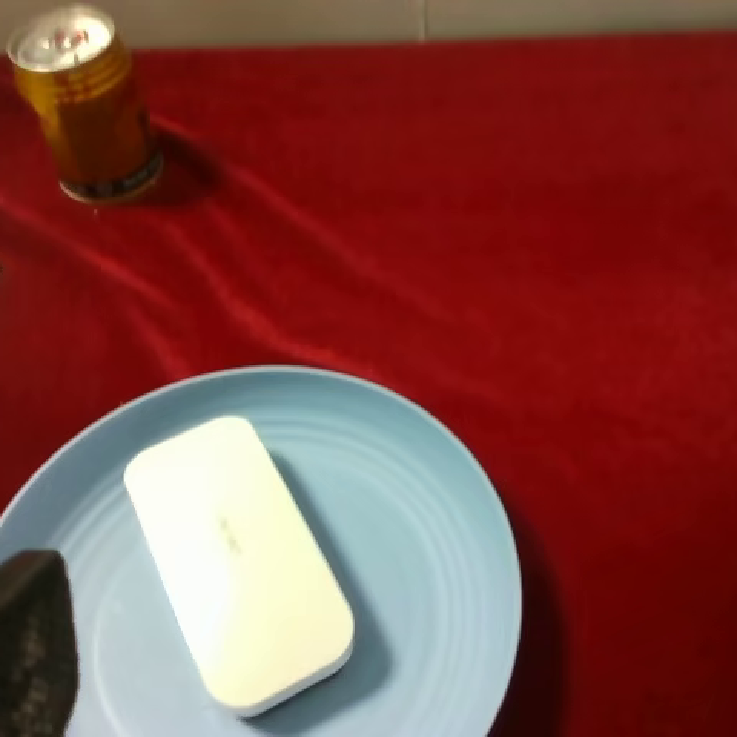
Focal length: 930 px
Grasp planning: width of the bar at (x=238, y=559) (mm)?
61 millimetres
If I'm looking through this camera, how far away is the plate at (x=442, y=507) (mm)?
408 millimetres
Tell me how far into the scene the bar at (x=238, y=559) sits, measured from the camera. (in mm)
383 millimetres
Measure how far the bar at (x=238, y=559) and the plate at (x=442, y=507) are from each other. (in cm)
9.0 centimetres
